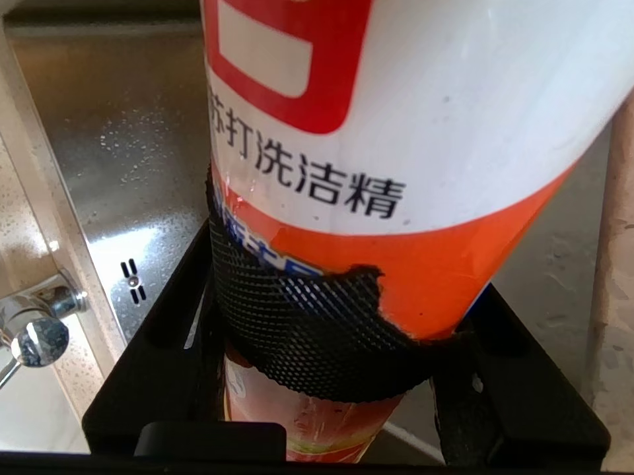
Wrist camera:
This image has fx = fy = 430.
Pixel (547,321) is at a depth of 35.0 centimeters.
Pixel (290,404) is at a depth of 9.6 centimeters.
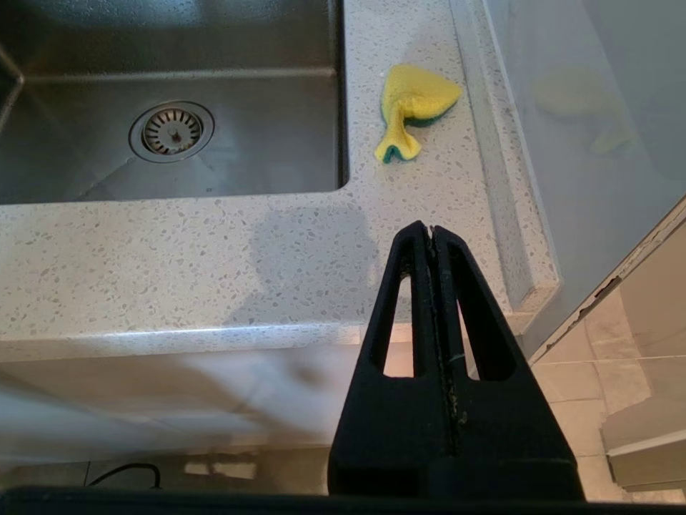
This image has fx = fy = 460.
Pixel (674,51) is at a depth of 15.0 centimeters.
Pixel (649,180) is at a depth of 16.8 centimeters.
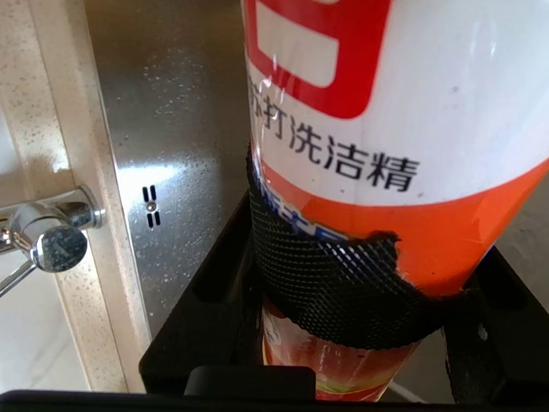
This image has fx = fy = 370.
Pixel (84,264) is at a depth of 49.4 centimeters.
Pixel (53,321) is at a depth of 49.6 centimeters.
